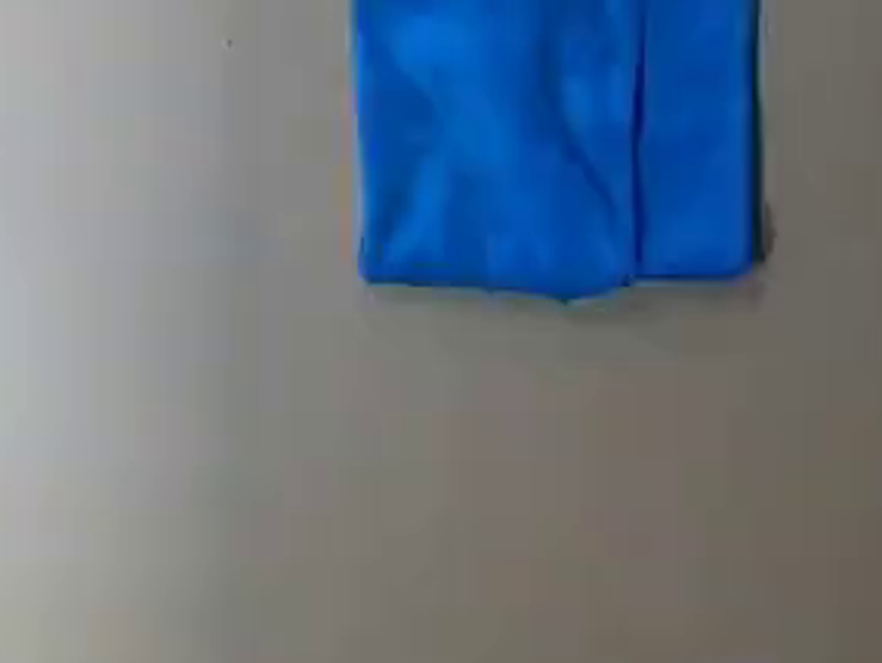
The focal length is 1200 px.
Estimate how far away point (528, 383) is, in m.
0.540
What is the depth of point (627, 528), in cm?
55.1
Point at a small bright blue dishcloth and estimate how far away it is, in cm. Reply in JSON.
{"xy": [559, 90], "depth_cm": 50.5}
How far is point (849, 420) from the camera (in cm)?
53.7
